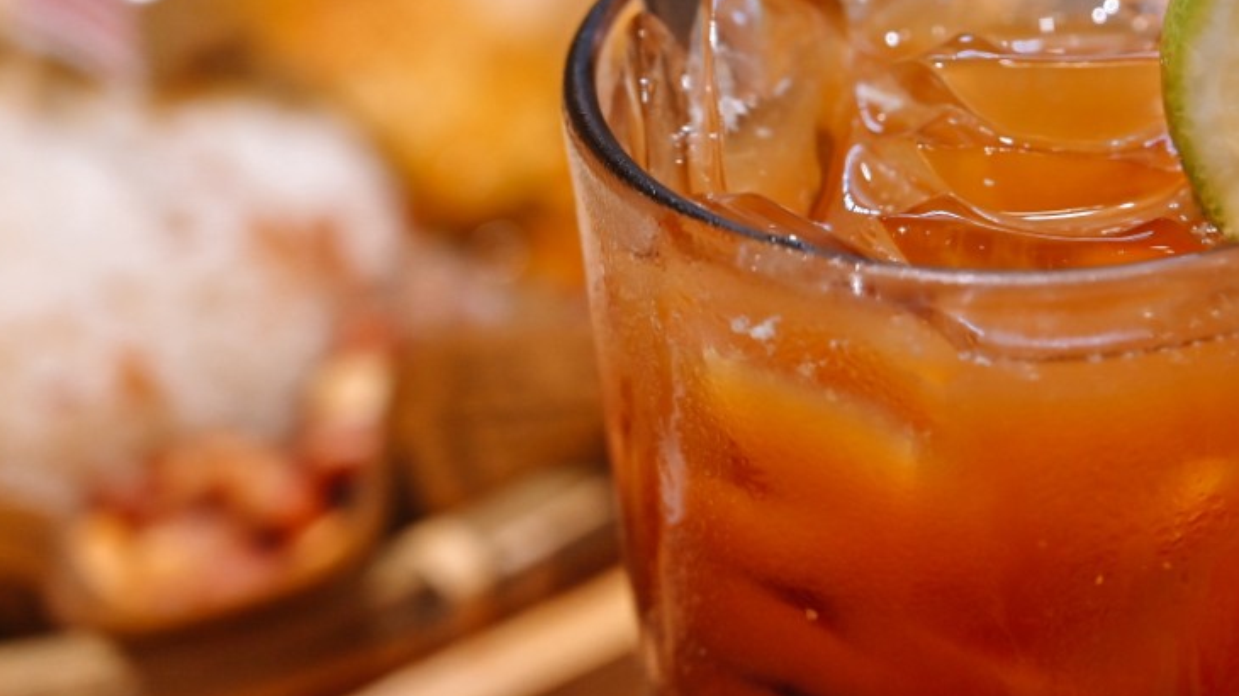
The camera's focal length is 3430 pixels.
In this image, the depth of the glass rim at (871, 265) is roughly 12.0 in.
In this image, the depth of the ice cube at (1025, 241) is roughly 12.9 in.
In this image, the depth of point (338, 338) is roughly 21.6 in.
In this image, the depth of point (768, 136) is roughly 13.9 in.
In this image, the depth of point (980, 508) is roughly 12.5 in.
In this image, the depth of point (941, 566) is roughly 12.6 in.
